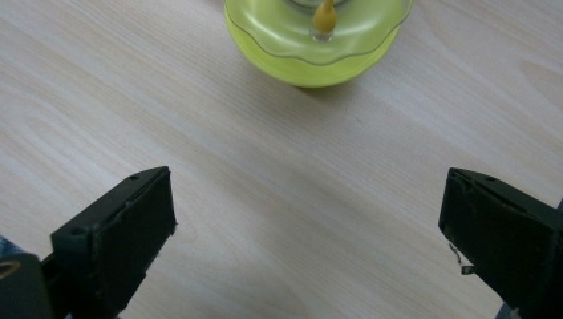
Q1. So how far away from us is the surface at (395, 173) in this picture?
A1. From the lens, the surface at (395, 173) is about 17.1cm away.

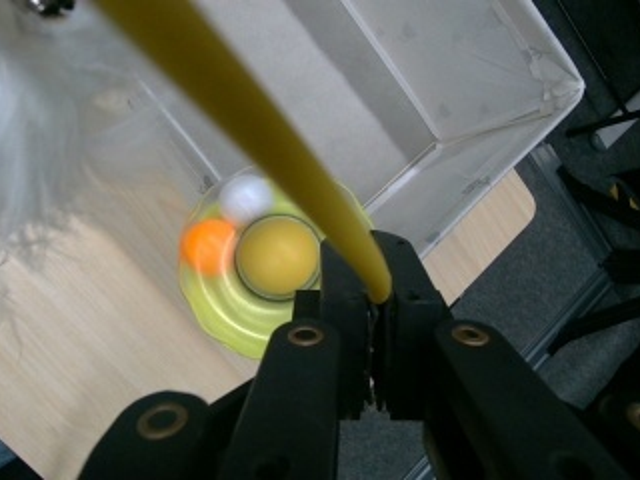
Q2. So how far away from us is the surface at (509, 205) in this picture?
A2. From the lens, the surface at (509, 205) is about 54.9cm away.

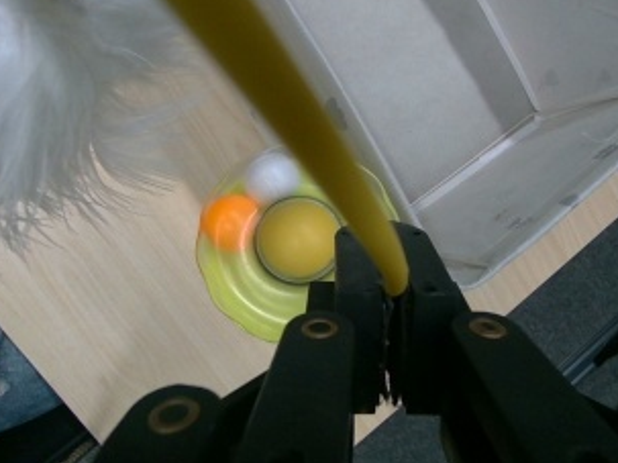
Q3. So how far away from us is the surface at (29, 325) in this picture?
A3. From the lens, the surface at (29, 325) is about 37.5cm away.

